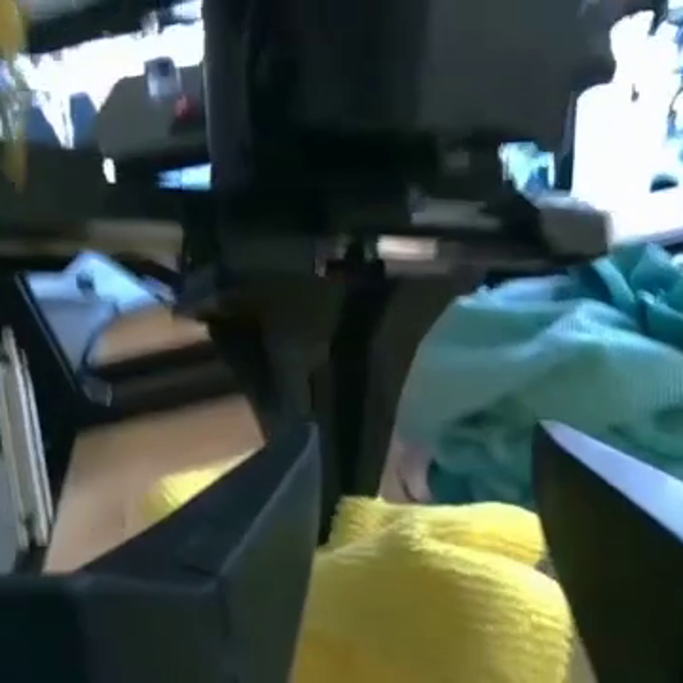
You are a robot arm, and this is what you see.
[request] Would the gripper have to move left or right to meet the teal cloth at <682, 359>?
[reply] To reach the teal cloth at <682, 359>, the hand has to go right.
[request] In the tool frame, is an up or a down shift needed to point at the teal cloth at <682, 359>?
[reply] In the tool frame, pointing straight at the teal cloth at <682, 359> requires the gripper to move down.
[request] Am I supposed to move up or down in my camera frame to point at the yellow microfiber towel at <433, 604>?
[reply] For the fingers to point right at the yellow microfiber towel at <433, 604>, the wrist-cam view says move down.
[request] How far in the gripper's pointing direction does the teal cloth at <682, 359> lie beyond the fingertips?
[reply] The gripper's remaining advance to be level with the teal cloth at <682, 359> is 17.0 cm.
